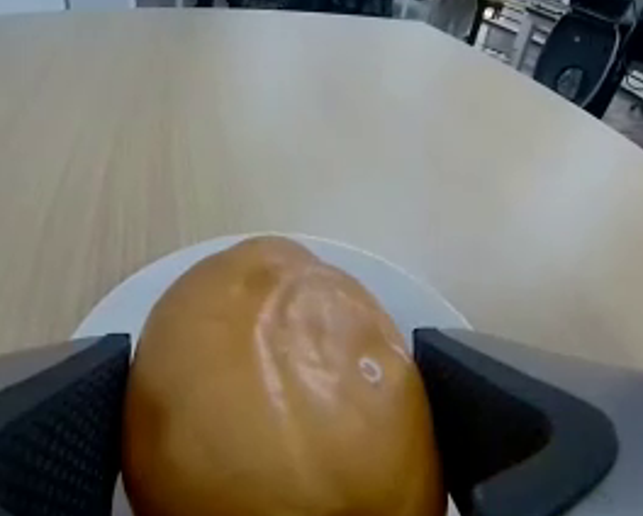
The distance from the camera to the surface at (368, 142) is 26.0cm.
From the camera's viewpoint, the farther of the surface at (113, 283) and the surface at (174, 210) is the surface at (174, 210).
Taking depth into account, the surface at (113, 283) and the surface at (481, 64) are 54.4cm apart.
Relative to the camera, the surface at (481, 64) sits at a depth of 47.1cm.
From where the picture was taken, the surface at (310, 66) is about 35.5cm away.
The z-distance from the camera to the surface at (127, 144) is 20.5cm.
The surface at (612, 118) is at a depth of 275.7cm.
